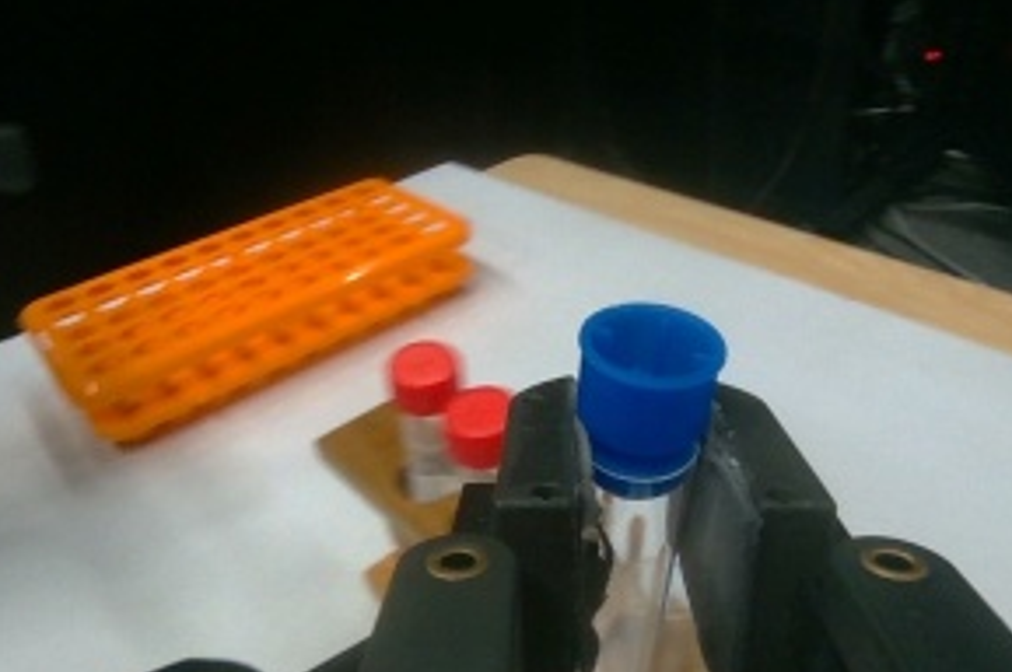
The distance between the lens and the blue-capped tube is 7.7 centimetres.
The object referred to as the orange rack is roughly 23.6 centimetres long.
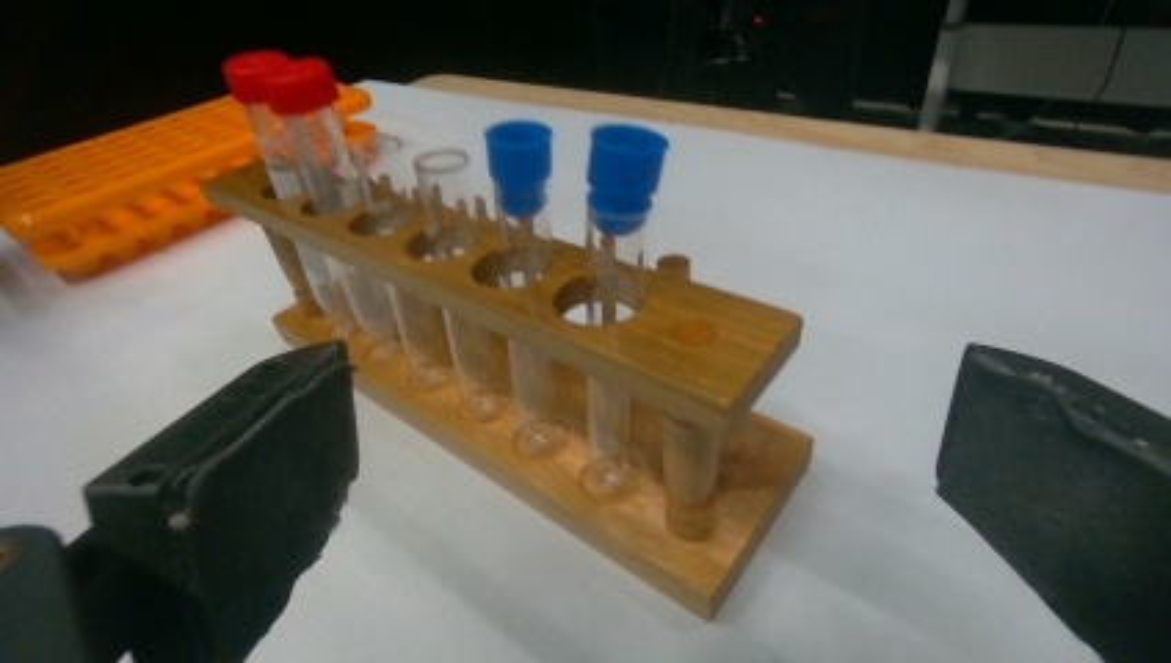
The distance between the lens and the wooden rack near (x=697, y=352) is 12.9 centimetres.
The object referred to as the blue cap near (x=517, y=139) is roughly 2.2 centimetres long.
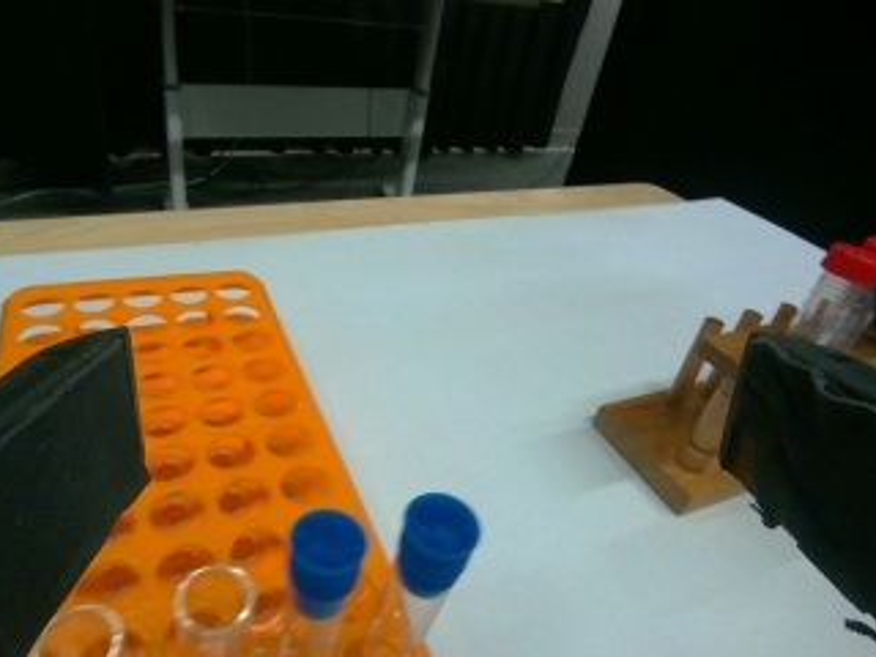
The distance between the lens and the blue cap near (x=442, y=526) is 12.5 centimetres.
